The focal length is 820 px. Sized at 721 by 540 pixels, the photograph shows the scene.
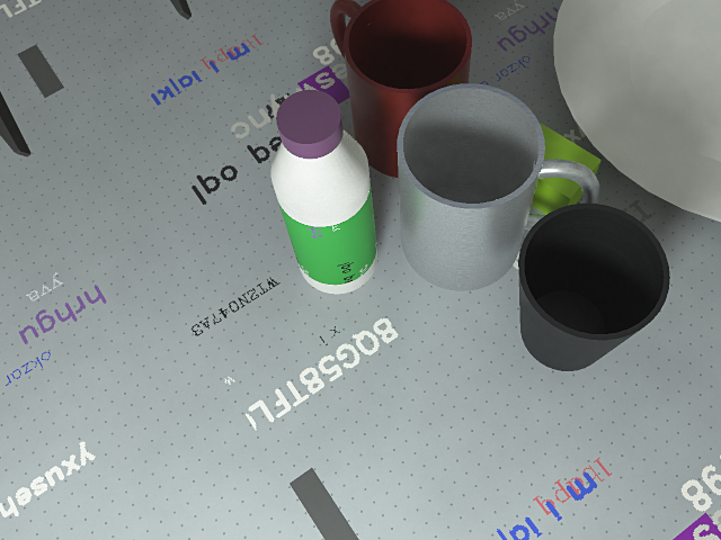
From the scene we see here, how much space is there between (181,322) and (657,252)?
28.1cm

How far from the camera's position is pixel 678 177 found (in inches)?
20.19

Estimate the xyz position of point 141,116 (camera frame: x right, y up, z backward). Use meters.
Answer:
(-0.153, 0.107, -0.573)

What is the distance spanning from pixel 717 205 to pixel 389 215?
203 mm

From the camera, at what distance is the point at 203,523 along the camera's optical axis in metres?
0.461

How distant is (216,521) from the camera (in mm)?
461

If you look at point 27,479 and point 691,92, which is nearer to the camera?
point 27,479

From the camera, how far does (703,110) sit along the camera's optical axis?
543 mm

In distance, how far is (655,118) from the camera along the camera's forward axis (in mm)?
543

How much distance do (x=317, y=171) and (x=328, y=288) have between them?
12.6 centimetres

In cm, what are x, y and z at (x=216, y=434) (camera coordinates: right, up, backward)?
(-8.3, -9.5, -48.0)

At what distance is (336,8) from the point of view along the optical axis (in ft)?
1.662

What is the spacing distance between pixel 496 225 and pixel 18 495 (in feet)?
1.011

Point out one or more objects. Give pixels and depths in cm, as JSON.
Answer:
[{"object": "plate", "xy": [709, 65], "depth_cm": 55.7}, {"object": "mug", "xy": [472, 167], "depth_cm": 50.9}, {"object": "cup", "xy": [587, 284], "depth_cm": 48.3}]

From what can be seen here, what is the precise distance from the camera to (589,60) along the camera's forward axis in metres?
0.553

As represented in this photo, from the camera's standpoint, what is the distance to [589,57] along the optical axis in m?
0.554
